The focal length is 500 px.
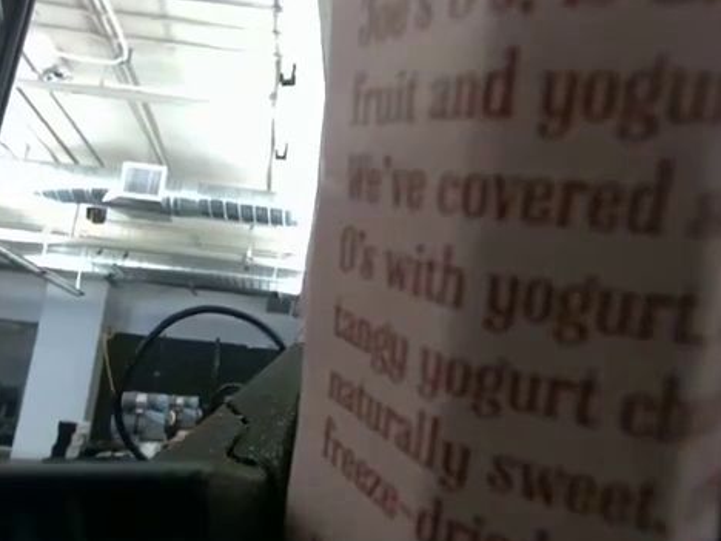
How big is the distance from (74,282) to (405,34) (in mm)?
4628

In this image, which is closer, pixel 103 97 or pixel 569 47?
pixel 569 47

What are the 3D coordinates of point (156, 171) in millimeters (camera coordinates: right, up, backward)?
(-1515, 732, -3553)

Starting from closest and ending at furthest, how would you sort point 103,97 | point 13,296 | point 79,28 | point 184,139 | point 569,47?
point 569,47 → point 79,28 → point 103,97 → point 184,139 → point 13,296

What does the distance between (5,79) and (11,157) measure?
11.733 feet

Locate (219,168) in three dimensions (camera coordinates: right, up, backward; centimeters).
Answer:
(-105.7, 76.0, -363.3)

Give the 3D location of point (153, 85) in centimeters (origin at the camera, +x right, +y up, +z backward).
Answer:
(-127.6, 113.9, -294.5)

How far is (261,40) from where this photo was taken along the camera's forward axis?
2678 millimetres

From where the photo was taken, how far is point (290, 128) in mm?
3206

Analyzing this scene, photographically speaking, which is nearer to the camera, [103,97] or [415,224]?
[415,224]

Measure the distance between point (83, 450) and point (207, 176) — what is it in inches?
84.09

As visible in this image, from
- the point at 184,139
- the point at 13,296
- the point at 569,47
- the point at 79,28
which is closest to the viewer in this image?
the point at 569,47

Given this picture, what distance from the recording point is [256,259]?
422.4cm

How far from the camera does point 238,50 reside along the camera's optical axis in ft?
8.946

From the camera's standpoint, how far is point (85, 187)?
3502 millimetres

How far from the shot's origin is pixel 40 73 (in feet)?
9.163

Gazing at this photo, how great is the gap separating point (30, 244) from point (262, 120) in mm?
2349

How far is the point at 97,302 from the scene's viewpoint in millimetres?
4062

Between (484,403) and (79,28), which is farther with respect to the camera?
(79,28)

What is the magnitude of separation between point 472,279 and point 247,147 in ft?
11.652

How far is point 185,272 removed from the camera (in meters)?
4.105

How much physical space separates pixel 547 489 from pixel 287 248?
14.025 ft

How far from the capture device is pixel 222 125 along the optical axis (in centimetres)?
321.5
